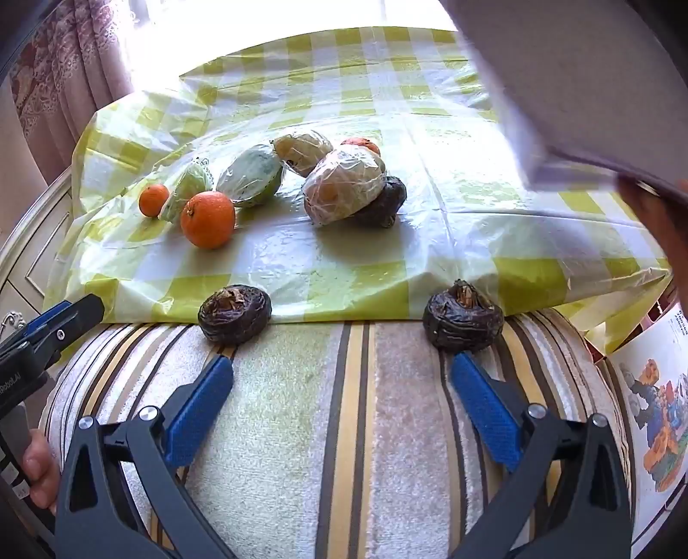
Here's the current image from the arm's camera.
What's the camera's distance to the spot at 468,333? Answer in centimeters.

10.6 cm.

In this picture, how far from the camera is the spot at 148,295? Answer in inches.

6.4 in.

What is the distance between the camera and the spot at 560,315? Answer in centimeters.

13.5 cm.

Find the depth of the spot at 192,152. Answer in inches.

14.4 in.

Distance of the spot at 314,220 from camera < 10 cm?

Nope.

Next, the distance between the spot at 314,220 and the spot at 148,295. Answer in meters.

0.139 m.

